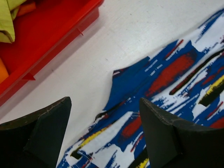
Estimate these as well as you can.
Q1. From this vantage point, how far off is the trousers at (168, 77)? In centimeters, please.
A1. 26.9 cm

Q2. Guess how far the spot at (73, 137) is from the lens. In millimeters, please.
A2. 303 mm

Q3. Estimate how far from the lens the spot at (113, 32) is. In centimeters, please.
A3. 30.0 cm

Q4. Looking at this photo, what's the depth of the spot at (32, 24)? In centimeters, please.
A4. 30.4 cm

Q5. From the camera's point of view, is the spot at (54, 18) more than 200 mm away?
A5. Yes

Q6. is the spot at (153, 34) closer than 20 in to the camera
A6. Yes

